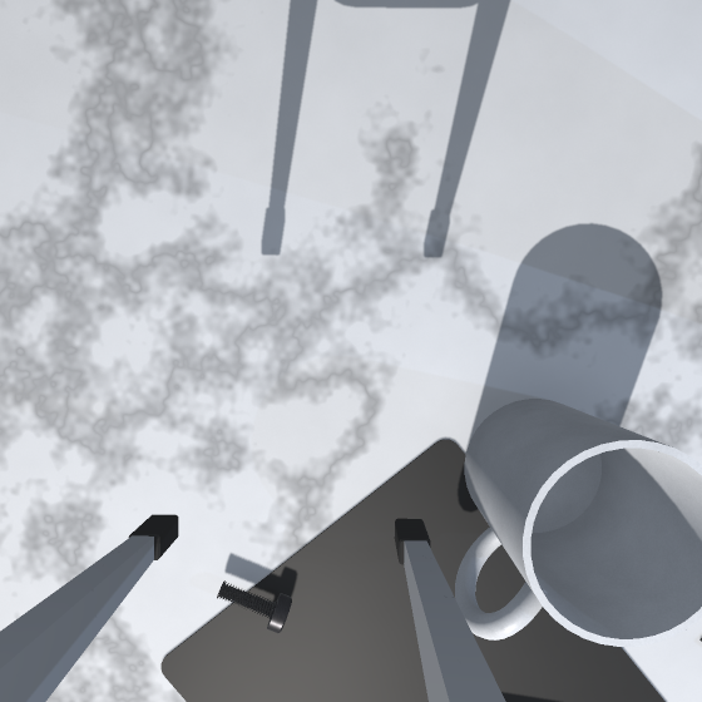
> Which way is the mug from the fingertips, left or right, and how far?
149 millimeters right
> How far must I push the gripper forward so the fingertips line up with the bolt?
Roughly 96 millimeters
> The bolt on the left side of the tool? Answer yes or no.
Yes
